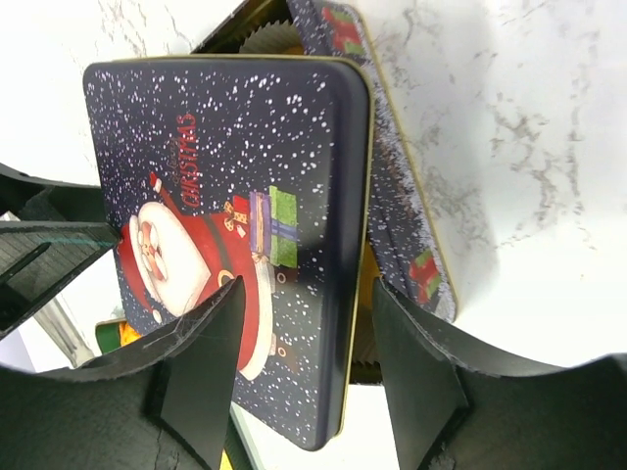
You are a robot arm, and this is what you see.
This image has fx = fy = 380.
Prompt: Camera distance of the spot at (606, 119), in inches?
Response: 5.4

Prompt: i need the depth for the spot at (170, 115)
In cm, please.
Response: 16.6

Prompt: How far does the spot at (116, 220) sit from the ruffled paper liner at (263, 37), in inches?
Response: 5.4

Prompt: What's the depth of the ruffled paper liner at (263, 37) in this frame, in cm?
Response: 16.9

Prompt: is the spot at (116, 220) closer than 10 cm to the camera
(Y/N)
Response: N

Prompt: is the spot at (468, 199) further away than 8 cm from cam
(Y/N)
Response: Y

